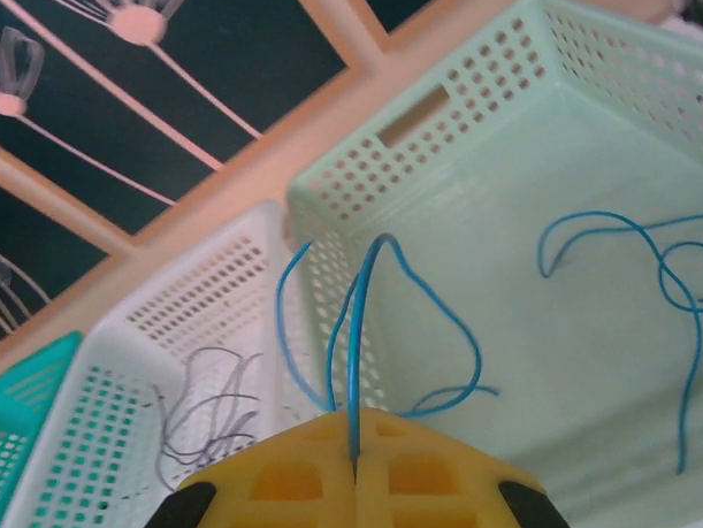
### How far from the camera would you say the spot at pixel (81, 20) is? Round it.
Roughly 36 cm.

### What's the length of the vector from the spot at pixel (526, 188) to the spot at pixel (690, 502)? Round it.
Roughly 23 cm in a straight line.

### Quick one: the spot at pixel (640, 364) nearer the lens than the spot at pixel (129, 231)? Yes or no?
yes

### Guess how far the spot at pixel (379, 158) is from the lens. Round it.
About 40 cm.

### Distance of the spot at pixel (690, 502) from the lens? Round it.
Around 17 cm.

